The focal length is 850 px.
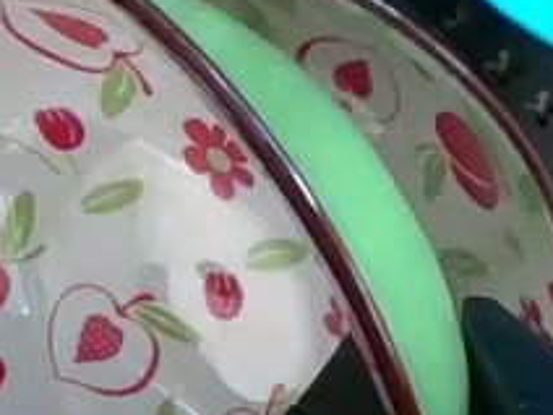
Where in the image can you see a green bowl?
(319, 184)

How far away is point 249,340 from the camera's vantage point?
0.443 ft

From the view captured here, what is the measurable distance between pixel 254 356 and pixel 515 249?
44 mm

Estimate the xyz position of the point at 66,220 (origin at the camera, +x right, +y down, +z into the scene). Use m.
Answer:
(-0.033, 0.002, 0.142)

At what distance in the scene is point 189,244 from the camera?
0.445 feet

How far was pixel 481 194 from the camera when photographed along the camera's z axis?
121mm

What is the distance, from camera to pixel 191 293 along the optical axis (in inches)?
5.43

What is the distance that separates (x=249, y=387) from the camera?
136 millimetres

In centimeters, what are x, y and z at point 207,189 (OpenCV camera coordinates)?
(-1.0, -0.3, 13.1)

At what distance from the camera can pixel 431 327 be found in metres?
0.08

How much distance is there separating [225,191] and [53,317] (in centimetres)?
4.0

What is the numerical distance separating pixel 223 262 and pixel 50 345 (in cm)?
3.6

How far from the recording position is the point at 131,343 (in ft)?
0.47

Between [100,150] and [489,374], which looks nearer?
[489,374]

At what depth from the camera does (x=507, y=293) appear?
4.79 inches

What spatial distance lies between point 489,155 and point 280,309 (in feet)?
0.13
